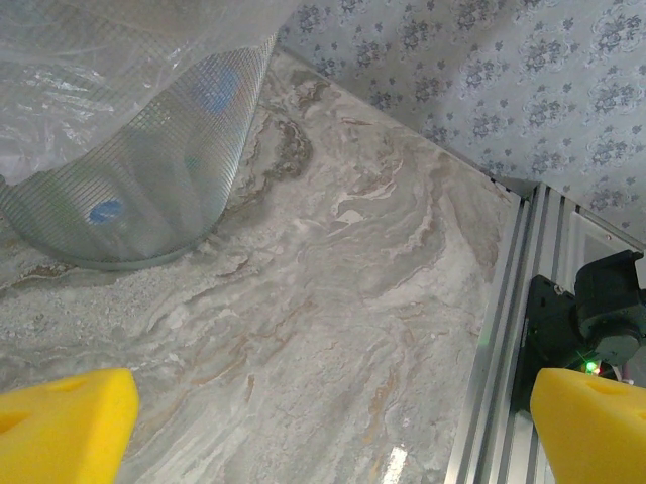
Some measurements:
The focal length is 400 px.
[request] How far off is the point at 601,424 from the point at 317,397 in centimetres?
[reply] Approx. 32 centimetres
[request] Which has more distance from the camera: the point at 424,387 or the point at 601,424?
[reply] The point at 424,387
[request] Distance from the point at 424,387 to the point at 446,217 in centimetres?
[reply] Approx. 25 centimetres
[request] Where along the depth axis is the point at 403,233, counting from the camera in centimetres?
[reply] Approx. 51 centimetres
